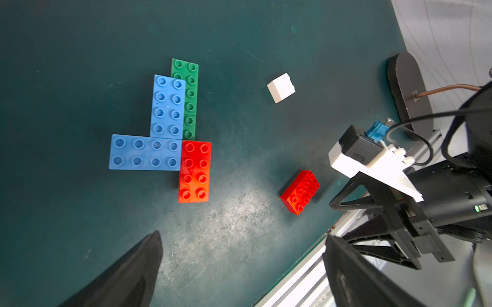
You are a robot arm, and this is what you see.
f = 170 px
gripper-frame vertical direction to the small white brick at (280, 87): Up
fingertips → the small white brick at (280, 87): 0.230 m
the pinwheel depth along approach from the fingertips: 0.106 m
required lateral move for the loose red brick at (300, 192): Right
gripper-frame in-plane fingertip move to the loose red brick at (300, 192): 0.088 m to the right and 0.088 m down
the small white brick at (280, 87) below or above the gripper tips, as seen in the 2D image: Above
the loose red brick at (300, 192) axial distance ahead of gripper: 0.148 m
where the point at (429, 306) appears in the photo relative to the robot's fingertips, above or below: Below
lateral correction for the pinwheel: Left
